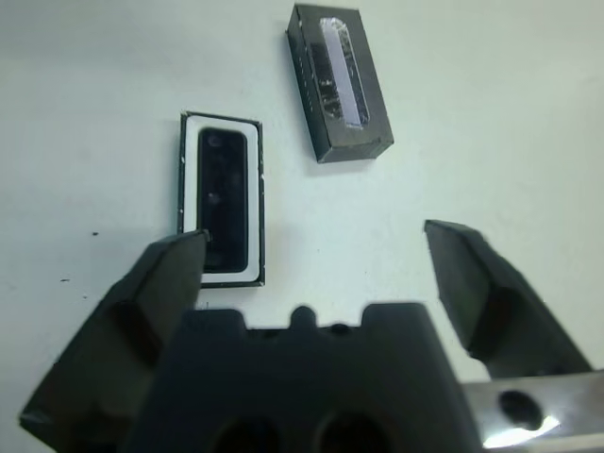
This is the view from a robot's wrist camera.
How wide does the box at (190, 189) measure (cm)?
approximately 4.7 cm
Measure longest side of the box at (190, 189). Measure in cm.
approximately 10.5 cm
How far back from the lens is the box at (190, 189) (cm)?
approximately 16.2 cm
